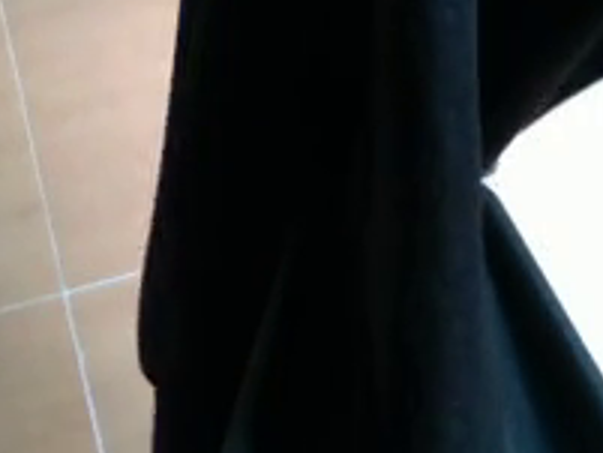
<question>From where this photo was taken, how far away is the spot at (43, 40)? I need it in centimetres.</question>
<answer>148.0 cm.</answer>
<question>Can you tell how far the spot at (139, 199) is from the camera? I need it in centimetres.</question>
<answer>133.8 cm.</answer>
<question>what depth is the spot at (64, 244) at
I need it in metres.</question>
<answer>1.304 m.</answer>
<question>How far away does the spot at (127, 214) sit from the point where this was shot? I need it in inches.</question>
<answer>52.2 in.</answer>
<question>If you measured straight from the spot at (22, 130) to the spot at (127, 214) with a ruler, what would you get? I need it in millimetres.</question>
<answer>214 mm.</answer>
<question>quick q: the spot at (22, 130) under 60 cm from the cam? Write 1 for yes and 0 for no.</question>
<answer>0</answer>
